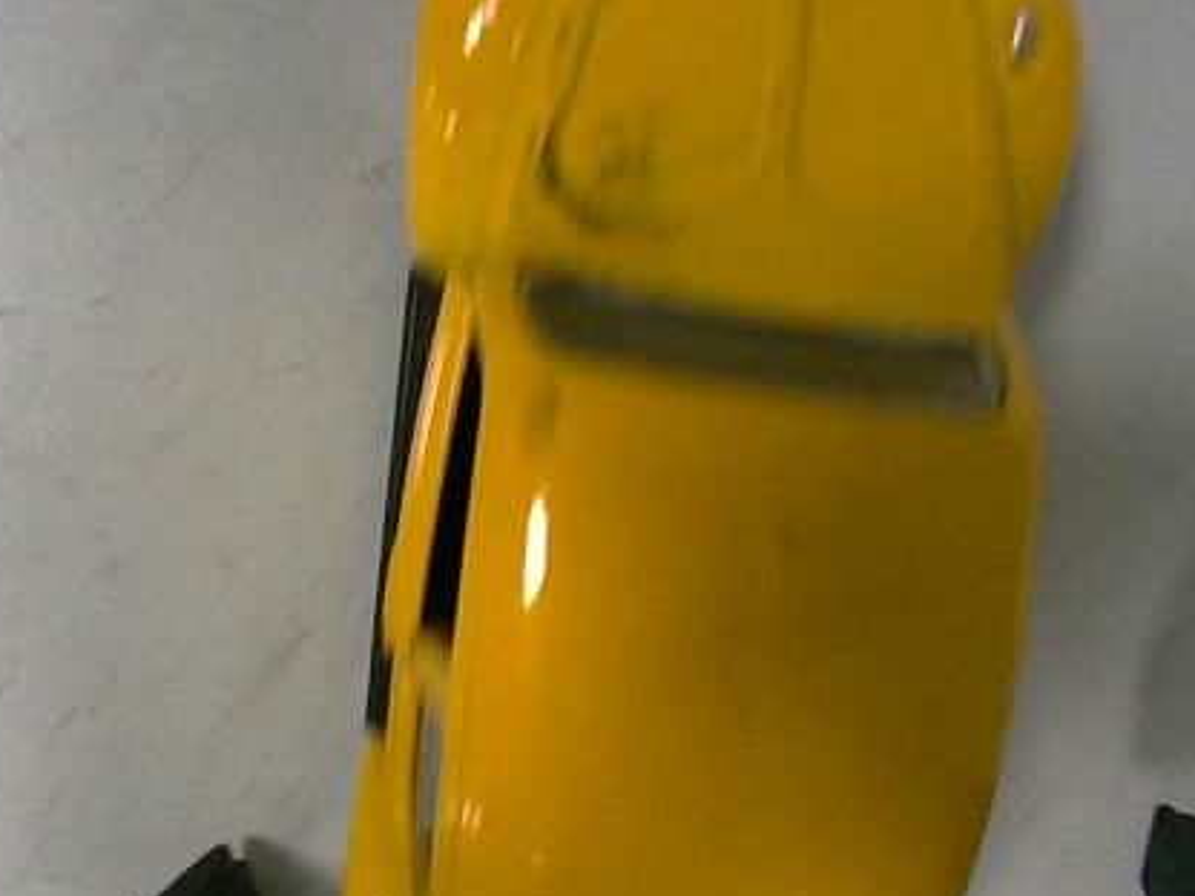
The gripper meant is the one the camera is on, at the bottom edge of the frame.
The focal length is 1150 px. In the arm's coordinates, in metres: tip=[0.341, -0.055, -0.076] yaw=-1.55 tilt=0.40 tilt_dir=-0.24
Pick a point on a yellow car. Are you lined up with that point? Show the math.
Yellow car: pixel (742, 147)
Going straight down, the gripper lands at: (645, 861)
Error right in the image ≈ -0.001 m
Error up in the image ≈ 0.054 m
Image right, in the arm's axes = (cos(yaw), sin(yaw)) = (cos(-1.55), sin(-1.55)) = (0.021, -1.000)
Image up, in the arm's axes = (-sin(yaw), cos(yaw)) = (1.000, 0.021)
Move = error right * image right + error up * image up = -0.001 * (0.021, -1.000) + 0.054 * (1.000, 0.021) = (0.054, 0.002) m
New position = tip + move = (0.341, -0.055) + (0.054, 0.002) = (0.395, -0.053) m
Length of the move = sqrt(0.054^2 + 0.002^2) = 0.054 m
Lined up (within 0.02 m)? 0.054 >= 0.02, so no
